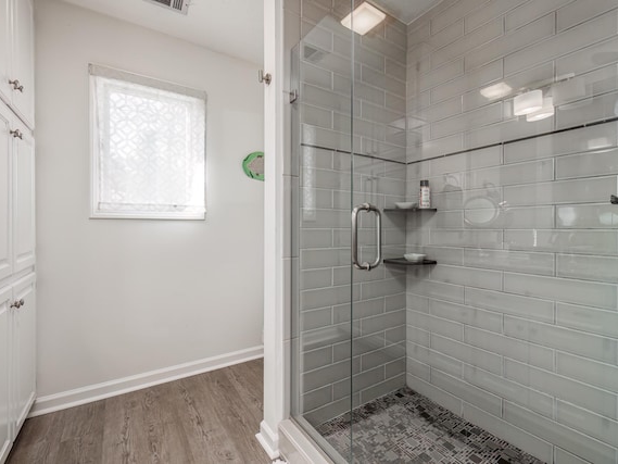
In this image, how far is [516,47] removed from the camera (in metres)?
1.53

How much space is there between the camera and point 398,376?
185 cm

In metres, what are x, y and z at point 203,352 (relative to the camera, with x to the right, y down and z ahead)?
(-0.86, 0.99, 2.49)

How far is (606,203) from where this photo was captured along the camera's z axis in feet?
3.95

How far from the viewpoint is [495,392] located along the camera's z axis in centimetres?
159

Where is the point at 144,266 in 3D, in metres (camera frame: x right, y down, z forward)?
(-1.22, 0.26, 2.26)

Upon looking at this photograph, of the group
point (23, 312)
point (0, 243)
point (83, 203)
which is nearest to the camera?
point (0, 243)

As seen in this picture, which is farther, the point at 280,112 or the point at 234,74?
the point at 234,74

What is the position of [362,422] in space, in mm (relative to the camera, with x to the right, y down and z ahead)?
(278, 986, 1548)

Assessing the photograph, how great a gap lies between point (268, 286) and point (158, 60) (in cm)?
196

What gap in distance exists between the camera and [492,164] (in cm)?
164

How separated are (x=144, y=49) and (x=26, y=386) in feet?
7.55

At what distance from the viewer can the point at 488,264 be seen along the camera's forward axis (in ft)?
5.45

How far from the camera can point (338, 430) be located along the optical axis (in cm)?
147

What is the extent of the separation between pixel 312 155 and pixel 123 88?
1.58m

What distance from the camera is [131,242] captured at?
2216 millimetres

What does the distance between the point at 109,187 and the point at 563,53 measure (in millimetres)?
2734

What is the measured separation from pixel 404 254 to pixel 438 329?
1.68ft

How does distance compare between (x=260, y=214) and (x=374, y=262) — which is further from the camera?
(x=260, y=214)

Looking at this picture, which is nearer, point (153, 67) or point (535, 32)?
point (535, 32)

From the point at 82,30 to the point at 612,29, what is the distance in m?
2.93

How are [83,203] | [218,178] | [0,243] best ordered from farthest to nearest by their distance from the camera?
[218,178]
[83,203]
[0,243]

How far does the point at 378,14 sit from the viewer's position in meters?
1.77
